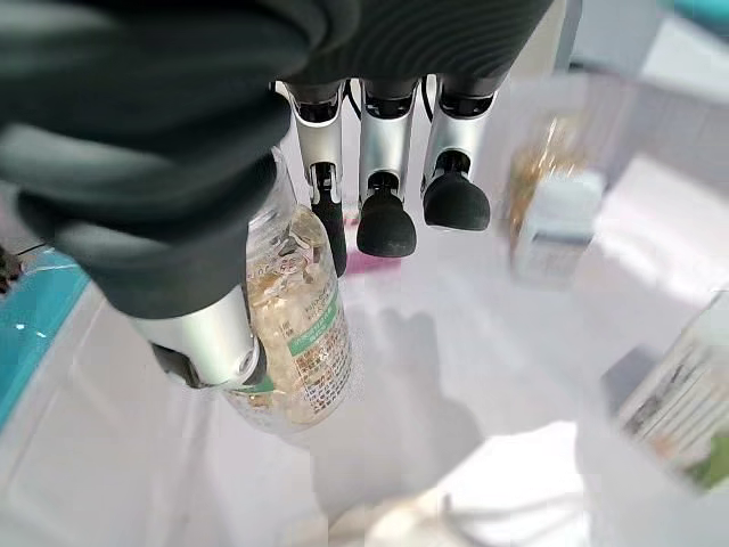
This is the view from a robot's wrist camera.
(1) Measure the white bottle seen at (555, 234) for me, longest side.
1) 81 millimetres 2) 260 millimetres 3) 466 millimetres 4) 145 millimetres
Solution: 1
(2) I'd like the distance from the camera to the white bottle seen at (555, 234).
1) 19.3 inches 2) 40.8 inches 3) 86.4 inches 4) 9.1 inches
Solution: 4
